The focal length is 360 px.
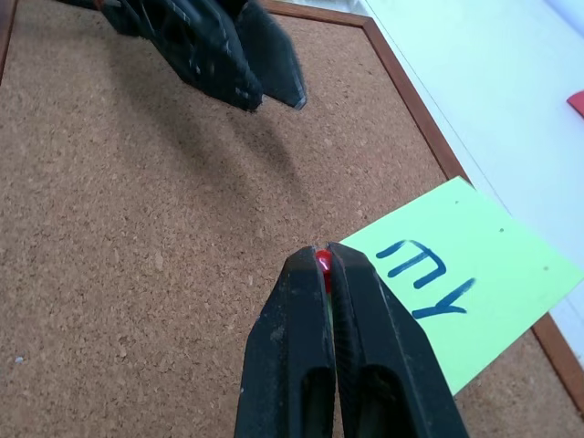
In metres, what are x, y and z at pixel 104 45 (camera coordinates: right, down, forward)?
(-0.113, -0.108, 0.219)

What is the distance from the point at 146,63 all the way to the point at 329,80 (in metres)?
0.13

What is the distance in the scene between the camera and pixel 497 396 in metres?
0.17

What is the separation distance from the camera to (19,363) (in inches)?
4.80

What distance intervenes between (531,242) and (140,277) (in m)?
0.15

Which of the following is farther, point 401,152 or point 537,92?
point 537,92

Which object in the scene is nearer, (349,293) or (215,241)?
(349,293)

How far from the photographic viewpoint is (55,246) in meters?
0.15

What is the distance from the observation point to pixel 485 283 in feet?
0.37

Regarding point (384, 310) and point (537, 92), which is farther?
point (537, 92)

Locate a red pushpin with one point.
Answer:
(321, 263)

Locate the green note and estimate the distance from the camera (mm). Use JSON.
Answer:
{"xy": [465, 282], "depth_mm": 113}

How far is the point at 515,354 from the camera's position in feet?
0.60

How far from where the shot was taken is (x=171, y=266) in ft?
0.51

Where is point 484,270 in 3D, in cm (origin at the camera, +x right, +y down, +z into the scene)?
(6.4, 1.6, 11.5)

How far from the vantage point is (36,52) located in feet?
0.66

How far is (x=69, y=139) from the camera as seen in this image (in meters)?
0.17

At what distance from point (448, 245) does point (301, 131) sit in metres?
0.13

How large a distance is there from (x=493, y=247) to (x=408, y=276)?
0.03 meters
